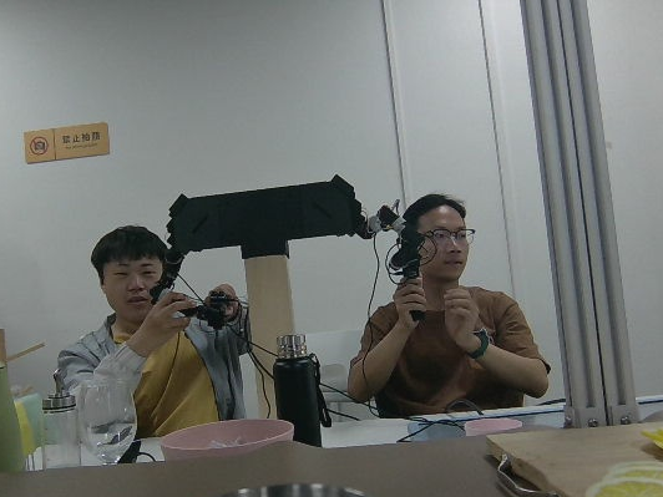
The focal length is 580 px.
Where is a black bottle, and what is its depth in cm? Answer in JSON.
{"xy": [293, 370], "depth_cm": 95.4}
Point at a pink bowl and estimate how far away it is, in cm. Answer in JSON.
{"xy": [187, 439], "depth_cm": 90.4}
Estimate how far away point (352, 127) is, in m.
2.615
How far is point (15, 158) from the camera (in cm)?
275.9
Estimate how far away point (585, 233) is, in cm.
62.2
